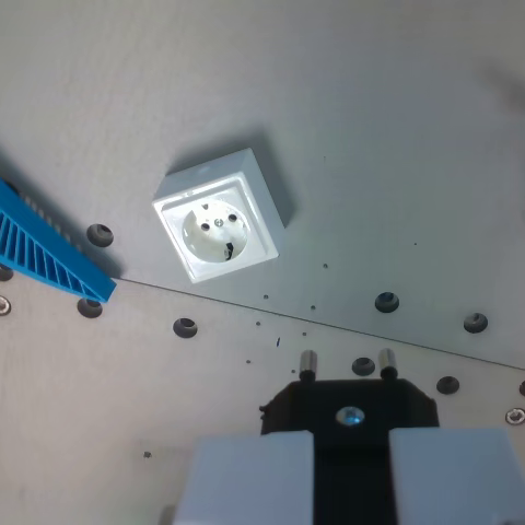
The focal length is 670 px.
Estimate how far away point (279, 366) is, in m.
0.518
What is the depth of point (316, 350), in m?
0.511
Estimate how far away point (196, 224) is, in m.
0.424
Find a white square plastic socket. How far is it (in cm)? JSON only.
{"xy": [214, 207], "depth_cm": 41.8}
